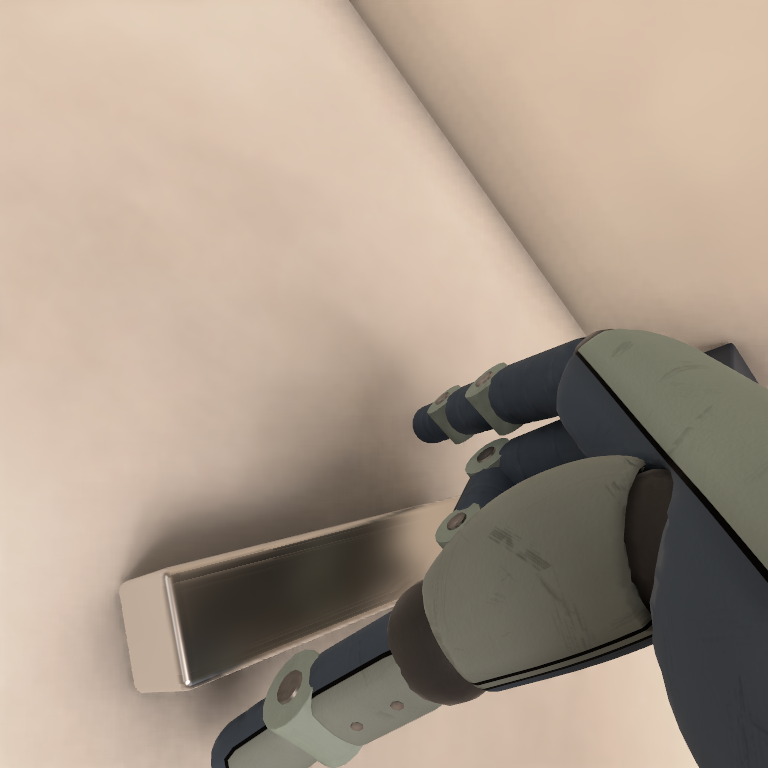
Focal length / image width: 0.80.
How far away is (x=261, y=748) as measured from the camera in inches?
4.15

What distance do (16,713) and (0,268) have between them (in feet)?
0.291

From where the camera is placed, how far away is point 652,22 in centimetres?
24.2

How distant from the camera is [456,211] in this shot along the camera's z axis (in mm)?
282

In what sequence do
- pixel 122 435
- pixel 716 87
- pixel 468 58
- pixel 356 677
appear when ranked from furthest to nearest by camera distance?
pixel 468 58 > pixel 716 87 > pixel 122 435 > pixel 356 677

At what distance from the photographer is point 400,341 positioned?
0.725 feet

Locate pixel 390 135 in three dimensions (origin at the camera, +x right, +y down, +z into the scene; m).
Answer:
(0.003, -0.107, 0.266)

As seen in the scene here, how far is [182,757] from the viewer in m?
0.125

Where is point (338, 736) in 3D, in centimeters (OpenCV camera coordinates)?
(-0.7, 5.8, 10.1)

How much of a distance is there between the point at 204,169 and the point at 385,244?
7.5 centimetres

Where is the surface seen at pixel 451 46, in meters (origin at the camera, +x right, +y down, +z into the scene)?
(0.030, -0.150, 0.276)

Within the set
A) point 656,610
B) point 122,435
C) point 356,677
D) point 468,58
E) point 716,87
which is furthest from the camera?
point 468,58

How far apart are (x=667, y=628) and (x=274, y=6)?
0.836 feet

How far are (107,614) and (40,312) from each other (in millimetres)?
67

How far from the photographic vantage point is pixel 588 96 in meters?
0.266

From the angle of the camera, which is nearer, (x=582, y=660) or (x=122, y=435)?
(x=582, y=660)

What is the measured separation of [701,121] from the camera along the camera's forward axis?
25.4cm

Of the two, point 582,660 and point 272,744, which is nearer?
point 582,660

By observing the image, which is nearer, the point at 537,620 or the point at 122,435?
the point at 537,620

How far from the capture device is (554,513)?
0.259ft

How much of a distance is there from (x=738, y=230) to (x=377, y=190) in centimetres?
16.1

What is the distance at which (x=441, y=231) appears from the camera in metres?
0.267

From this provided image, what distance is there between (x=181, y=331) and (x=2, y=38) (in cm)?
8.4
